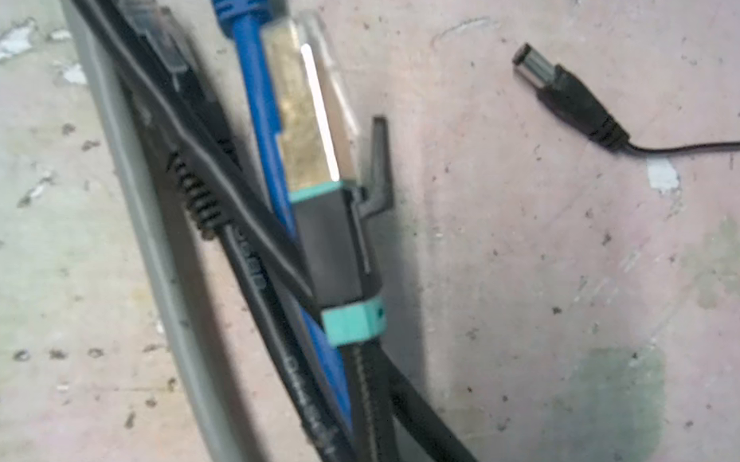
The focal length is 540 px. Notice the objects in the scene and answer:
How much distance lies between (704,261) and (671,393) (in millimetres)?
36

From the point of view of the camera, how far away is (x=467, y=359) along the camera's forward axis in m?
0.122

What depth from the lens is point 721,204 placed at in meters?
0.149

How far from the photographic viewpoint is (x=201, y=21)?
0.388 feet

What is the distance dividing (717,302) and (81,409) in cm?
15.6

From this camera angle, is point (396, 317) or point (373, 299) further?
point (396, 317)

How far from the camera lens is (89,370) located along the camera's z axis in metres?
0.101

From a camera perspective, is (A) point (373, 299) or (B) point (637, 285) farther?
(B) point (637, 285)

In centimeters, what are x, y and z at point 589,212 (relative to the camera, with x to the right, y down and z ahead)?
(5.7, -0.4, 13.7)

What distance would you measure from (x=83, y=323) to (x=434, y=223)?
7.5 cm

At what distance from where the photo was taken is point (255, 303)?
10.4 cm

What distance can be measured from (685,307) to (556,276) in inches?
1.58

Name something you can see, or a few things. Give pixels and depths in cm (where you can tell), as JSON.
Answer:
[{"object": "braided cable", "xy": [377, 448]}, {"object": "loose barrel plug", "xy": [562, 96], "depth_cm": 13.2}]

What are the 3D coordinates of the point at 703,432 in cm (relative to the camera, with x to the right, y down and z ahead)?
(8.9, 5.0, 13.6)

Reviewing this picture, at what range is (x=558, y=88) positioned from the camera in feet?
0.431

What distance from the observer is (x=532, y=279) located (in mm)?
129

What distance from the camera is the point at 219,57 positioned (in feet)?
0.387

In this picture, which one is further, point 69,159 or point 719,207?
point 719,207
